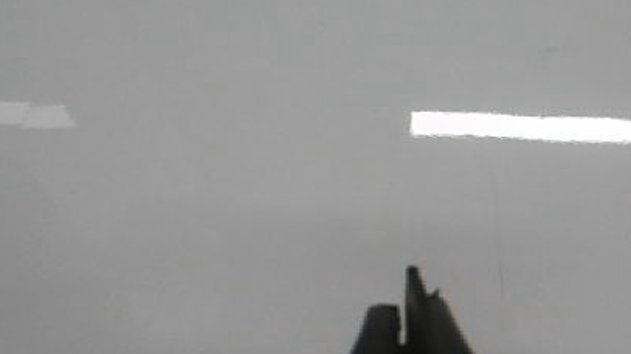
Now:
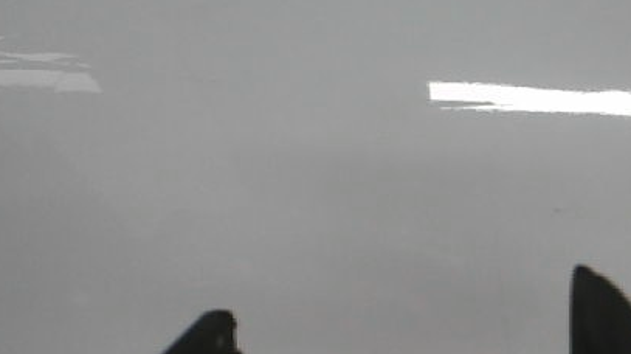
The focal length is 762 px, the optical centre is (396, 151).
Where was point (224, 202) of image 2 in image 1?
[165, 52]
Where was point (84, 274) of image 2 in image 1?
[3, 143]
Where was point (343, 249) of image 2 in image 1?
[304, 100]
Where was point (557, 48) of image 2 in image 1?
out of view
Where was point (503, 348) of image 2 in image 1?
[491, 207]
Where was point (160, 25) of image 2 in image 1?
out of view
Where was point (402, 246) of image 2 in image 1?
[372, 93]
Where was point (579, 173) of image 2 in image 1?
[573, 2]
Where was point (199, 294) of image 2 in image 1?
[137, 160]
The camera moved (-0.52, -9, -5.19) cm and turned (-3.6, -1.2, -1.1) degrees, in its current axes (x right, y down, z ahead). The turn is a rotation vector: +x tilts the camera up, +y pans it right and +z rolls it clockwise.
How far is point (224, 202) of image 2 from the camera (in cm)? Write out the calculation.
Same point in image 1: (165, 52)
Lens distortion: small
With the camera's turn undone = (165, 52) rotated by (3.6, 1.2, 1.1) degrees = (182, -1)
Disparity in y = -1 - 202 = -203 px
Pixels from centre = -1 - 151 = -152 px
Depth = (focal length × move down - pixels from centre × move ahead) / disparity = (762 × (-9) - (-152) × (-5.19)) / (-203) = (-6858 - 788.88) / (-203) = -7646.88 / (-203) = 37.7 cm
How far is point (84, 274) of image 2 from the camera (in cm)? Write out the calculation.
Same point in image 1: (3, 143)
Lens distortion: small
With the camera's turn undone = (3, 143) rotated by (3.6, 1.2, 1.1) degrees = (23, 88)
Disparity in y = 88 - 274 = -186 px
Pixels from centre = 88 - 151 = -63 px
Depth = (focal length × move down - pixels from centre × move ahead) / disparity = (762 × (-9) - (-63) × (-5.19)) / (-186) = (-6858 - 326.97) / (-186) = -7184.97 / (-186) = 38.6 cm
